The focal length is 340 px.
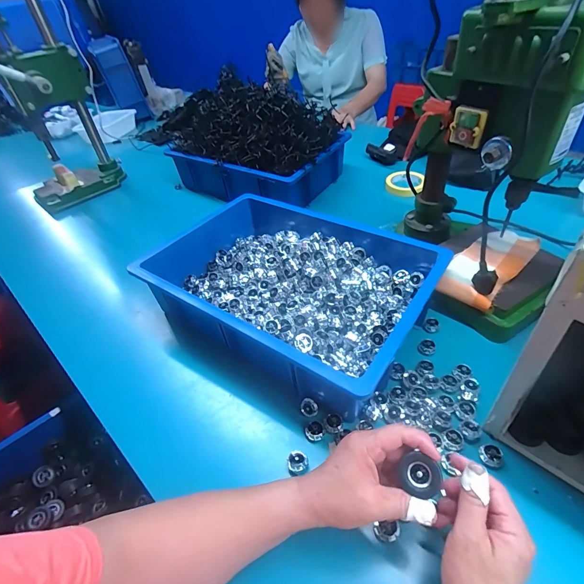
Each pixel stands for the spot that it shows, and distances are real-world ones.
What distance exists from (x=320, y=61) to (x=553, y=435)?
160.1 centimetres

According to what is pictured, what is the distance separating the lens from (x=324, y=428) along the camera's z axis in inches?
17.27

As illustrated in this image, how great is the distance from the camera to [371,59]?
1.431m

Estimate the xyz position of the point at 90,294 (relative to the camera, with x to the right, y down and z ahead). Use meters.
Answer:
(-0.813, 0.009, 1.376)

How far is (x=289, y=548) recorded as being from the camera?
36.6cm

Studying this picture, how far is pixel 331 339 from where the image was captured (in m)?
0.507

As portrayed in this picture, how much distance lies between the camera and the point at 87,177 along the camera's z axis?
1.203 m

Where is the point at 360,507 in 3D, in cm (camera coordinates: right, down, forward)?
(6.0, 18.9, 30.0)

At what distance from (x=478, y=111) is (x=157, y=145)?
1.259 meters

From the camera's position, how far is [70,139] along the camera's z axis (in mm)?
2070

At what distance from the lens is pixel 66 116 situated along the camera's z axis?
206.5 centimetres

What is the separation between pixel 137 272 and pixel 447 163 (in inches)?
22.17

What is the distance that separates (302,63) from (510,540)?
1.699 meters

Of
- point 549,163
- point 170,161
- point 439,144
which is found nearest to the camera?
point 549,163

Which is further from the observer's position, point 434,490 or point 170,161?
point 170,161

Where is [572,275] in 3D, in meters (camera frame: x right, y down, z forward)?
(0.218, -0.013, 0.263)

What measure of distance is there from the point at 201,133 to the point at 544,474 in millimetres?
1018

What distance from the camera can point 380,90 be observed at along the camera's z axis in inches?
54.38

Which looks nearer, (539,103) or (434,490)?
(434,490)

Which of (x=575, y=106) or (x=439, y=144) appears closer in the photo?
(x=575, y=106)

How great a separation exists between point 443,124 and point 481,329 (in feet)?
1.058

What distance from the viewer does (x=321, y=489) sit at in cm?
31.1

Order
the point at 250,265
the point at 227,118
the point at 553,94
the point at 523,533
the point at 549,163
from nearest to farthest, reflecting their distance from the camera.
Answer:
the point at 523,533, the point at 553,94, the point at 549,163, the point at 250,265, the point at 227,118
